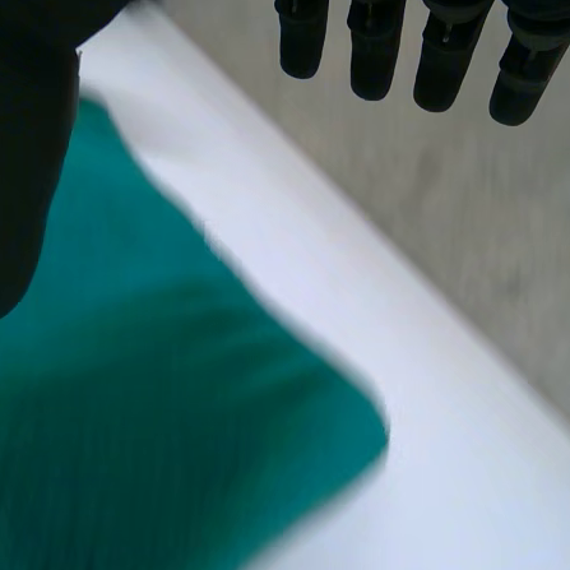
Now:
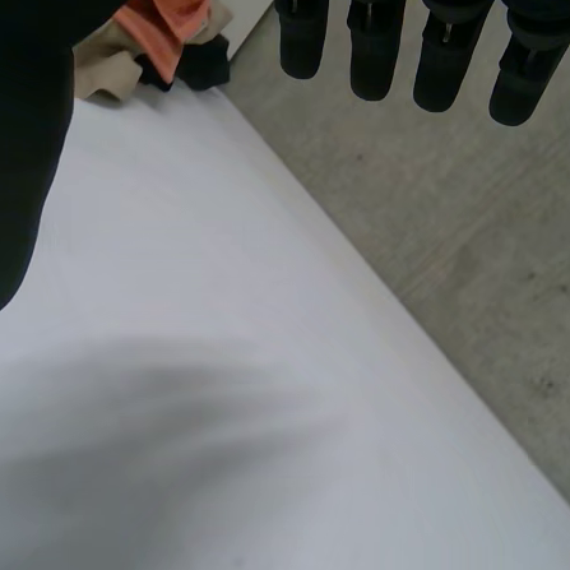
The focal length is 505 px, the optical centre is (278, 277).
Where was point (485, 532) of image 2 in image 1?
[454, 431]
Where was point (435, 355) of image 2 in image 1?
[402, 265]
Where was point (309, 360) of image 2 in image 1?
[261, 279]
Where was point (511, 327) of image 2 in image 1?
[477, 229]
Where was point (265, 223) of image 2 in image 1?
[210, 142]
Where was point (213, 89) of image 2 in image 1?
[146, 4]
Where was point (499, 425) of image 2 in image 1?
[469, 328]
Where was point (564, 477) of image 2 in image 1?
[534, 371]
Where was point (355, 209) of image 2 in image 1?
[310, 122]
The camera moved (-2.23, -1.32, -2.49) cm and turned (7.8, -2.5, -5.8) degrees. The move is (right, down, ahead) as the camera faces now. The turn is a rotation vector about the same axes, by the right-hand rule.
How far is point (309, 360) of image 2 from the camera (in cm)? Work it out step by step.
In image 1: (261, 279)
Lens distortion: small
Without the rotation = (261, 279) rotated by (-7.8, 2.5, 5.8) degrees = (279, 347)
Shift in x = 279 - 309 = -30 px
Pixels from centre = 279 - 278 = 1 px
Depth = (focal length × move right - pixels from centre × move ahead) / shift = (505 × (-2.23) - 1 × (-2.49)) / (-30) = (-1126.15 - (-2.49)) / (-30) = -1123.66 / (-30) = 37.5 cm
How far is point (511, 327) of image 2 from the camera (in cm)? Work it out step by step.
In image 1: (477, 229)
Lens distortion: small
Without the rotation = (477, 229) rotated by (-7.8, 2.5, 5.8) degrees = (503, 319)
Shift in x = 503 - 511 = -8 px, too small to triangulate
Depth ≈ 64.0 cm
